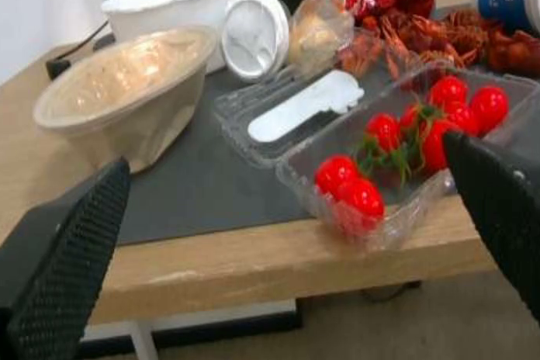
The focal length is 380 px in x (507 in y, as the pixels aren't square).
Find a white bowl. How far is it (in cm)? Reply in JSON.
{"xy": [147, 113], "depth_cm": 29.8}
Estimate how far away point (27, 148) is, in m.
0.421
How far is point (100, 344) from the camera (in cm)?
110.1
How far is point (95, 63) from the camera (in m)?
0.384
